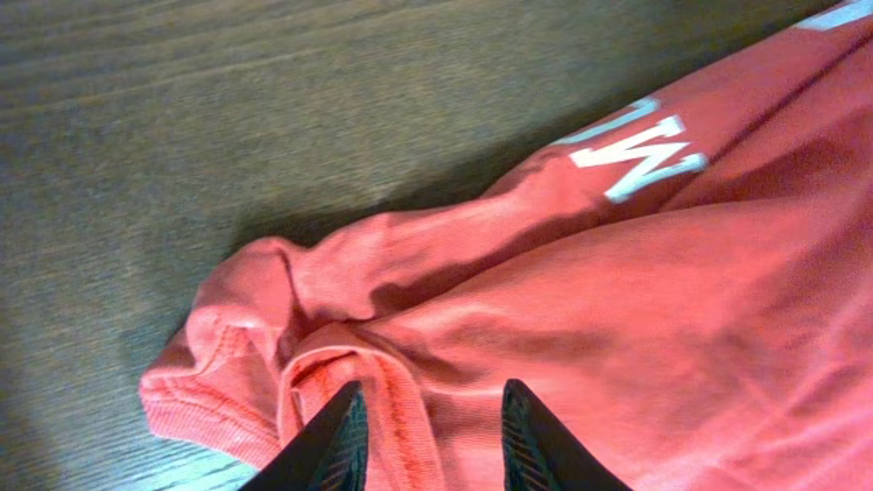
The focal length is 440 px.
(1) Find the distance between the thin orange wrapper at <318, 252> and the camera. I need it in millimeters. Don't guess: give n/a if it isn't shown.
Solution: n/a
(2) Locate the shirt and estimate the distance from the camera (millimeters). Don't guess: give n/a if it isn't shown.
Solution: <614, 300>, 167 mm
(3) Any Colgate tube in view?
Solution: No
